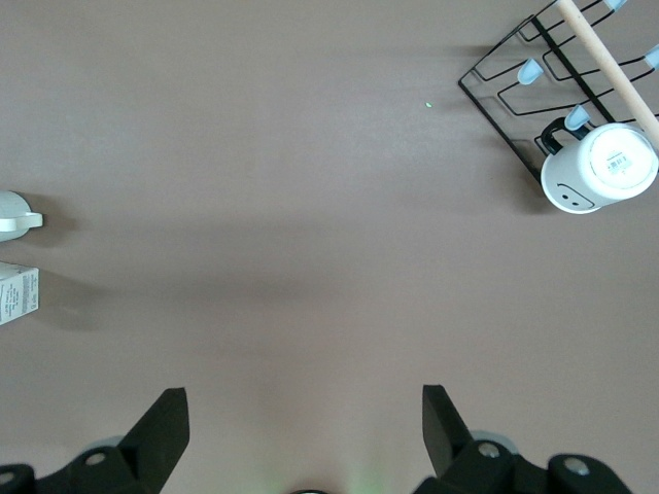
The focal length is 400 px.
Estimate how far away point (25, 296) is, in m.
0.62
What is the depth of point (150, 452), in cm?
11.9
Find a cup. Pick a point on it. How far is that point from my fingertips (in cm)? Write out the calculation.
Where the fingertips would meet: pixel (305, 393), depth ~ 16.4 cm
Cup: pixel (604, 169), depth ~ 43.6 cm
Ahead = object depth - fingertip depth = 43.6 - 16.4 = 27.2 cm
Right of the fingertips ~ 31.2 cm
Down from the fingertips ~ -14.7 cm
Straight-line distance = sqrt(ahead**2 + right**2 + down**2) = sqrt(27.2**2 + 31.2**2 + (-14.7)**2) = 43.9 cm
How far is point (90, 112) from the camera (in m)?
0.59
